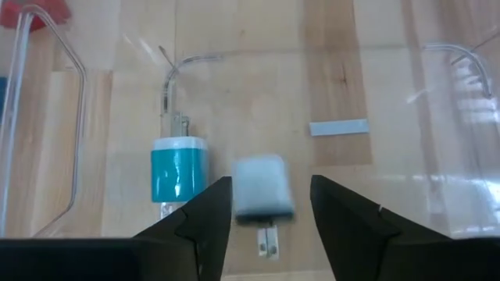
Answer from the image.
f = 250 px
1. Work out how far the white charger block is from the camera's viewpoint. In cm, please. Round it.
13 cm
2. Please state the horizontal and vertical adjustment that aligns the gripper's axis with the white charger block. In cm, please. Round it.
Left 0 cm / down 2 cm
